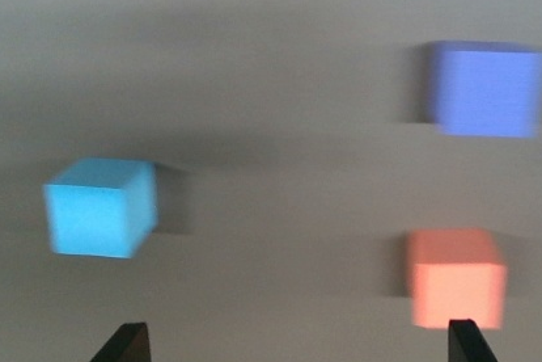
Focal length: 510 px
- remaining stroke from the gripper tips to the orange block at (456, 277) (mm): 227
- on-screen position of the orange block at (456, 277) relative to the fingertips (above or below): above
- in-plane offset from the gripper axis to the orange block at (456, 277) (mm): 110 right, 71 down
